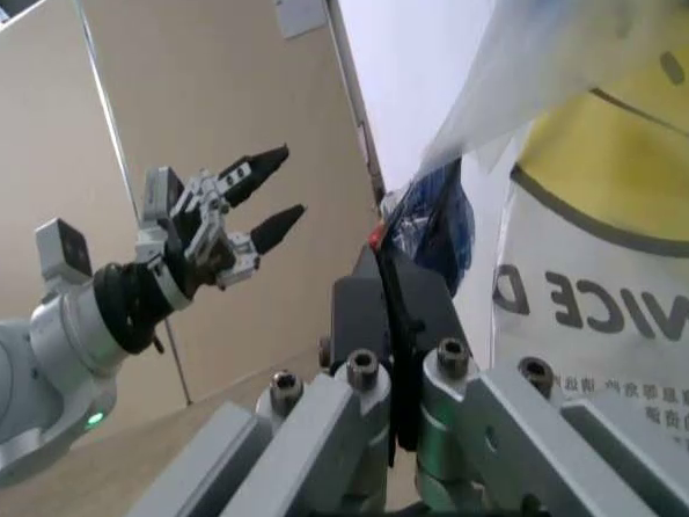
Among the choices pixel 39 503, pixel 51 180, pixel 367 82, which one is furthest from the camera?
pixel 51 180

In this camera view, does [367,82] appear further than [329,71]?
No

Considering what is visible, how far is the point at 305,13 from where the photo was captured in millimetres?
2229

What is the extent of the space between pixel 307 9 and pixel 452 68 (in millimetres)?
1899

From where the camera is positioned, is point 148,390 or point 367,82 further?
point 148,390

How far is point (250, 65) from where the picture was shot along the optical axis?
2.184 m

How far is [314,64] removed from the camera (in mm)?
2260

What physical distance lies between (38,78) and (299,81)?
1.461 meters

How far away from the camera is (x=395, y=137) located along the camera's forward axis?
0.840 metres

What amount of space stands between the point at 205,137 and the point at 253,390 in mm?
1113

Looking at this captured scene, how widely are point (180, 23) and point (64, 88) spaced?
2.345 ft

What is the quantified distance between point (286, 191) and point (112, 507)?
1.432 meters

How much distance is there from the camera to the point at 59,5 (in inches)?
81.05

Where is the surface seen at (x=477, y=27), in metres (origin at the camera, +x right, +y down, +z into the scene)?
(0.187, -0.243, 0.525)

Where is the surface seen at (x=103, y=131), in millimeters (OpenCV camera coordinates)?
(-1391, -550, 2132)

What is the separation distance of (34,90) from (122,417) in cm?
147.8

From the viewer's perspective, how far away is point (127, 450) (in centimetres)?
187.0

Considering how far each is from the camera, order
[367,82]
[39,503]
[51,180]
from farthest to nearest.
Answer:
[51,180] > [39,503] > [367,82]

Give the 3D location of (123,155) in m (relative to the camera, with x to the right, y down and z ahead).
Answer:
(-1.251, -0.435, 2.092)

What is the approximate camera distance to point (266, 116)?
7.283 feet

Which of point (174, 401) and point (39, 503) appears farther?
point (174, 401)

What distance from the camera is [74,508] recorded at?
152.1cm

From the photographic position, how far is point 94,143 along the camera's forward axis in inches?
83.81
